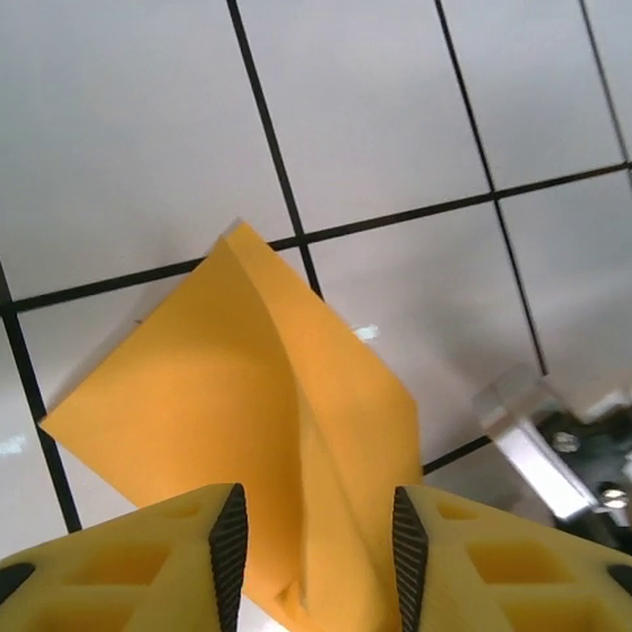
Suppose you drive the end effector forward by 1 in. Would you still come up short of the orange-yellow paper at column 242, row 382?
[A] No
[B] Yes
B
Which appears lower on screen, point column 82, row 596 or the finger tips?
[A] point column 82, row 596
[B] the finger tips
A
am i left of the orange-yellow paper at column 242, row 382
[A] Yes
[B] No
B
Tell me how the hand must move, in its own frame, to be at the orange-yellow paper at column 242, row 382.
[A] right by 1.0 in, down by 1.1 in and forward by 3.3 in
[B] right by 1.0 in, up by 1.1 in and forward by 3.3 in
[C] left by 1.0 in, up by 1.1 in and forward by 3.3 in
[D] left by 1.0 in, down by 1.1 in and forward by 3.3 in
D
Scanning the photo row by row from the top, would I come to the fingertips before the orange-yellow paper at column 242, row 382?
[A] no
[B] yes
A
